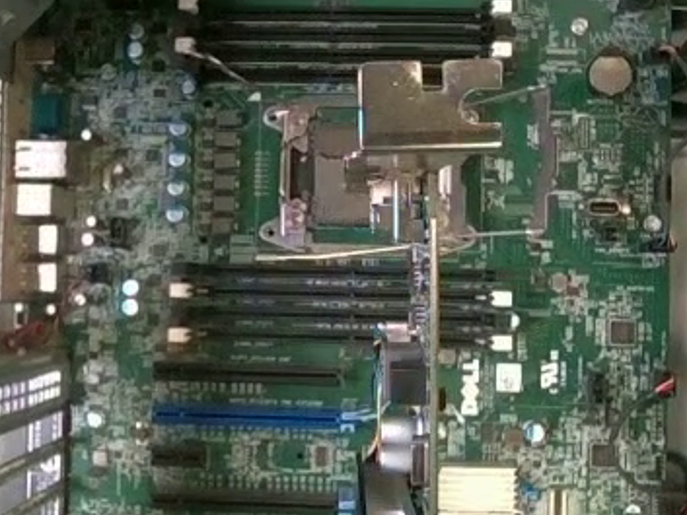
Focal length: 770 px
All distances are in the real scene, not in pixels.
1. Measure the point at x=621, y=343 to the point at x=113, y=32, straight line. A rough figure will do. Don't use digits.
twenty-nine centimetres
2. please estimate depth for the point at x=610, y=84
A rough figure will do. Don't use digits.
thirty-six centimetres
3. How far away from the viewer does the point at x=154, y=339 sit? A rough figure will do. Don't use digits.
thirty-seven centimetres
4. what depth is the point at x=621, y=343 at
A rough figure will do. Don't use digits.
thirty-six centimetres
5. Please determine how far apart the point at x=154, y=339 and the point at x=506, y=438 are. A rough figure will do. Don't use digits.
seventeen centimetres
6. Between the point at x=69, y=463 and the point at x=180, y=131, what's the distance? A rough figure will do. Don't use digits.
seventeen centimetres
